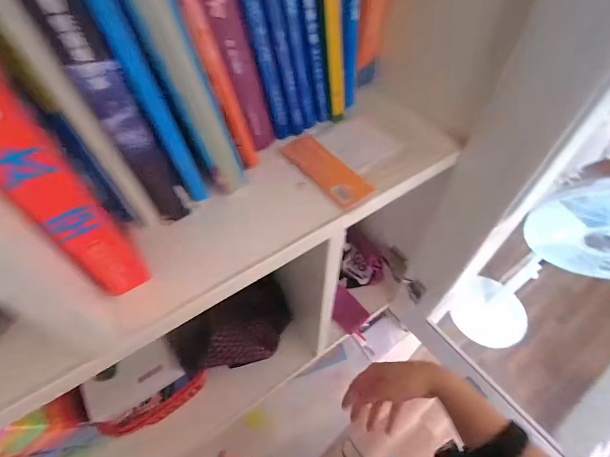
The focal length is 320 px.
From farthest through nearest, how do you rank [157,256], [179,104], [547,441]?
1. [547,441]
2. [157,256]
3. [179,104]

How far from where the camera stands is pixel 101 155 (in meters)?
0.218

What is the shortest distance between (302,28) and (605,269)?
55.33 inches

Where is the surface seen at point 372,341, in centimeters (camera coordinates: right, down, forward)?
(20.5, 34.2, 97.6)

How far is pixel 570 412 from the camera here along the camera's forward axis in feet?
5.324

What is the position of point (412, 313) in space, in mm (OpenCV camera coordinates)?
(192, 151, 577)

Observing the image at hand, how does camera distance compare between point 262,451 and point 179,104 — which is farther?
point 262,451

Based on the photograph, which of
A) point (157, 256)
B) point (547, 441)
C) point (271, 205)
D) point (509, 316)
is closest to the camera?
point (157, 256)

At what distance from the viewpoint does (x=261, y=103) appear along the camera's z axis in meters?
0.311

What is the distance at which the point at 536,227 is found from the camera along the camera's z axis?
4.189ft

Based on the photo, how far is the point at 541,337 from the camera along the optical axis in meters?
1.710

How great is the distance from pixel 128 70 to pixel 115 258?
12.0 centimetres

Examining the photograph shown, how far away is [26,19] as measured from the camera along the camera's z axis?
0.516ft

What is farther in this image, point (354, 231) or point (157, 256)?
point (354, 231)

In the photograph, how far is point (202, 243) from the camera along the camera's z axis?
0.314m

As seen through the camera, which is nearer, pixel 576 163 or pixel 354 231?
pixel 354 231

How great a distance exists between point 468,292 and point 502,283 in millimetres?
172

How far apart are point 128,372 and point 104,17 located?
0.407 m

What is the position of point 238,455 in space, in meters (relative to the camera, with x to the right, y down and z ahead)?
(-0.129, 0.442, 0.629)

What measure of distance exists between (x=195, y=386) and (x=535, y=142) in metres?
0.517

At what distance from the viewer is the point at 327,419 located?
2.091ft

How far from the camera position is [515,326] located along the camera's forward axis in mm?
1739

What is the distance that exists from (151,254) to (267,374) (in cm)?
49.1
